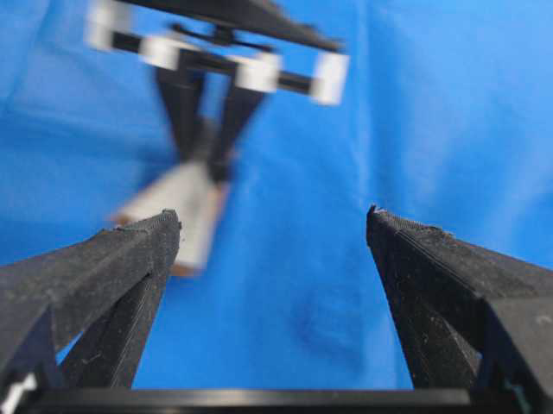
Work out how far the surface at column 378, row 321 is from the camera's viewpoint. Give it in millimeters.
It's 340 mm away.
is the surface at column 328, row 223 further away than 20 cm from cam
yes
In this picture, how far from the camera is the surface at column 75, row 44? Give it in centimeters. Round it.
I'd say 43 cm.
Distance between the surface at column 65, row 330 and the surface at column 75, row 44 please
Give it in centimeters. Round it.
Best guess: 38 cm.
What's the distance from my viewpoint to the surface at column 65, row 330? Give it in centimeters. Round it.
That's 10 cm.
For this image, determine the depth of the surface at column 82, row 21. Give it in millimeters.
Somewhere near 445 mm.
